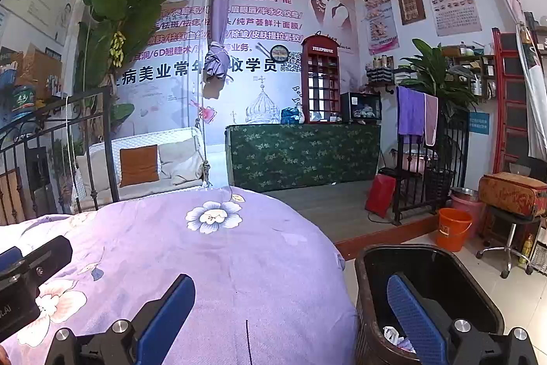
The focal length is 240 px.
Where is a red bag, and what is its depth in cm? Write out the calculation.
Location: (381, 195)
Opposite edges: (374, 214), (388, 175)
Span in pixels = √((388 − 374)² + (214 − 175)²) = 41 px
True span ≈ 33.3 cm
Distance = focal length × true span ÷ span in pixels = 240 × 33.3 ÷ 41 = 194.9 cm
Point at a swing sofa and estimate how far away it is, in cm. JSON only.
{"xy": [151, 168], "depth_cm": 177.8}
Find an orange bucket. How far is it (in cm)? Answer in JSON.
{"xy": [454, 228], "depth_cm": 143.5}
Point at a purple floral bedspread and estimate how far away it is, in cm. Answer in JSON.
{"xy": [229, 269], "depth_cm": 31.9}
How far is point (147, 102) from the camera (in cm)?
221.0
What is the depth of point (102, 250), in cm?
37.1
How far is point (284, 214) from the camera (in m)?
0.52
